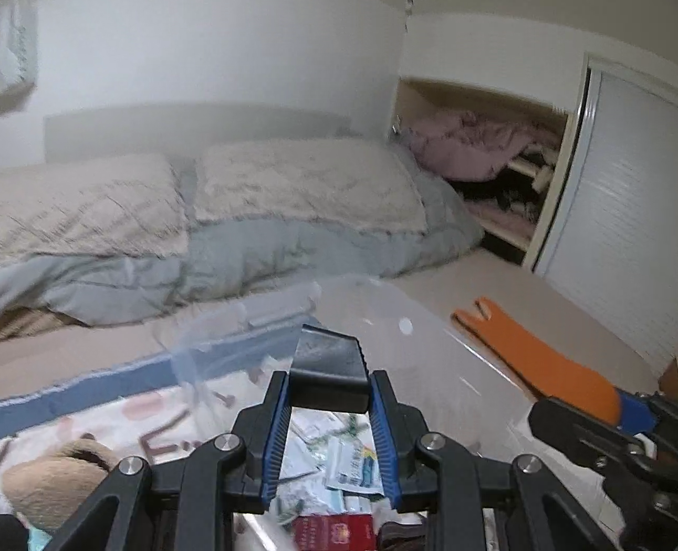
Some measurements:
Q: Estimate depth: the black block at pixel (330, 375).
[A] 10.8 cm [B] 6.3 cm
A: A
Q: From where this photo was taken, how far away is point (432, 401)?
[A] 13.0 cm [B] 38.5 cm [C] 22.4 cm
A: B
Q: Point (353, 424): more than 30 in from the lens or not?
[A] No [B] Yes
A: A
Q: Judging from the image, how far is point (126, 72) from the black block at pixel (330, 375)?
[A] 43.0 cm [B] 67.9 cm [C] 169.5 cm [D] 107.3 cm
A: D
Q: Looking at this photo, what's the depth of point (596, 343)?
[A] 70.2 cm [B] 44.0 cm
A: A
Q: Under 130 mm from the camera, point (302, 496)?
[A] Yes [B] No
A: B
